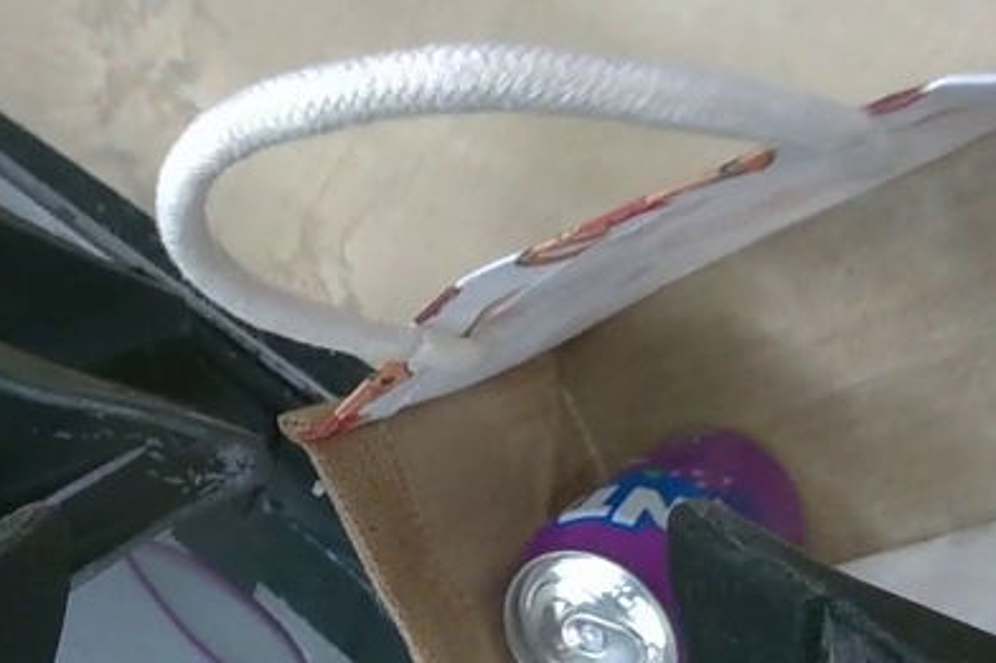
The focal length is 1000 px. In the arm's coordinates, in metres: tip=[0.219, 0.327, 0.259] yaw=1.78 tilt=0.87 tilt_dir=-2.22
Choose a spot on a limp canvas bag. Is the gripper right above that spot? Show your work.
Limp canvas bag: at (908, 295)
Where the gripper would land: (817, 303)
Error right in the image ≈ 0.027 m
Error up in the image ≈ 0.006 m
Image right, in the arm's axes = (cos(yaw), sin(yaw)) = (cos(1.78), sin(1.78)) = (-0.208, 0.978)
Image up, in the arm's axes = (-sin(yaw), cos(yaw)) = (-0.978, -0.208)
Move = error right · image right + error up · image up = 0.027 · (-0.208, 0.978) + 0.006 · (-0.978, -0.208) = (-0.011, 0.025) m
Goal = tip + move = (0.219, 0.327) + (-0.011, 0.025) = (0.208, 0.352) m
Distance to move = √((-0.011)² + 0.025²) = 0.027 m
Lined up (within 0.02 m)? 0.027 ≥ 0.02, so no
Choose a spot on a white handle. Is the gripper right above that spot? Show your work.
White handle: at (450, 80)
Where the gripper would land: (817, 303)
Error right in the image ≈ 0.006 m (measured in the arm's xy plane; from this camera angle, the point appears left of the landing spot)
Error up in the image ≈ 0.062 m
Image right, in the arm's axes = (cos(yaw), sin(yaw)) = (cos(1.78), sin(1.78)) = (-0.208, 0.978)
Image up, in the arm's axes = (-sin(yaw), cos(yaw)) = (-0.978, -0.208)
Move = error right · image right + error up · image up = 0.006 · (-0.208, 0.978) + 0.062 · (-0.978, -0.208) = (-0.062, -0.007) m
Goal = tip + move = (0.219, 0.327) + (-0.062, -0.007) = (0.157, 0.320) m
Distance to move = √((-0.062)² + (-0.007)²) = 0.062 m
Lined up (within 0.02 m)? 0.062 ≥ 0.02, so no
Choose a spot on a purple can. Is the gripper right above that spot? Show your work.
Purple can: at (593, 626)
Where the gripper would land: (817, 303)
Error right in the image ≈ -0.025 m
Error up in the image ≈ -0.082 m
Image right, in the arm's axes = (cos(yaw), sin(yaw)) = (cos(1.78), sin(1.78)) = (-0.208, 0.978)
Image up, in the arm's axes = (-sin(yaw), cos(yaw)) = (-0.978, -0.208)
Move = error right · image right + error up · image up = -0.025 · (-0.208, 0.978) + (-0.082) · (-0.978, -0.208) = (0.085, -0.007) m
Goal = tip + move = (0.219, 0.327) + (0.085, -0.007) = (0.304, 0.320) m
Distance to move = √(0.085² + (-0.007)²) = 0.085 m
Lined up (within 0.02 m)? 0.085 ≥ 0.02, so no
